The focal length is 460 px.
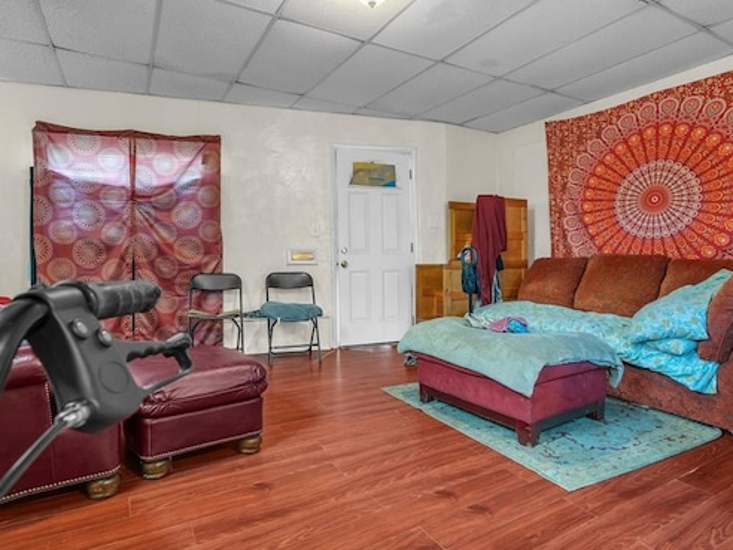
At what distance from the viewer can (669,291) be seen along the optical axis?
130 inches

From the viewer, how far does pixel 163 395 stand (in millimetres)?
2113

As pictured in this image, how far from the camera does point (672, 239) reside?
3644mm

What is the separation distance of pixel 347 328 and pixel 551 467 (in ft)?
9.78

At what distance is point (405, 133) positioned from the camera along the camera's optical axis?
495cm

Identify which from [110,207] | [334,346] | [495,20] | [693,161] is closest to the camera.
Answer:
[495,20]

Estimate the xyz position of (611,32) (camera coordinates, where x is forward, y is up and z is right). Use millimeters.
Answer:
(2929, 1608, 1624)

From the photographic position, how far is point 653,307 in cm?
278

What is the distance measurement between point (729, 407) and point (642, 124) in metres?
2.48

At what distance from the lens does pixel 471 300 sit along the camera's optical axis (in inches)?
180

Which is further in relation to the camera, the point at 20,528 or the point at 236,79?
the point at 236,79

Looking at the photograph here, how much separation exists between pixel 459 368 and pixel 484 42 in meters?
2.21

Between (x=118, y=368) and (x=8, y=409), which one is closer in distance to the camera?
(x=118, y=368)

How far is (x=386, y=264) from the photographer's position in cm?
497

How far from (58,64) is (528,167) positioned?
4329 millimetres

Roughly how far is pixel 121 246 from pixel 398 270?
264 centimetres

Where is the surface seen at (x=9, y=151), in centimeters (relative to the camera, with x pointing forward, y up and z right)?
(389, 101, -290)

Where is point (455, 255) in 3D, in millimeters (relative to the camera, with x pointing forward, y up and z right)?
(4959, 213, 970)

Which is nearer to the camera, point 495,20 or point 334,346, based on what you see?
point 495,20

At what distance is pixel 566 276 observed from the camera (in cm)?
415

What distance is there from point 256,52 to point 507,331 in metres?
2.60

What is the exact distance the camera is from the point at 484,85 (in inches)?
154

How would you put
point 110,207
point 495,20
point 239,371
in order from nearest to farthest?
point 239,371
point 495,20
point 110,207
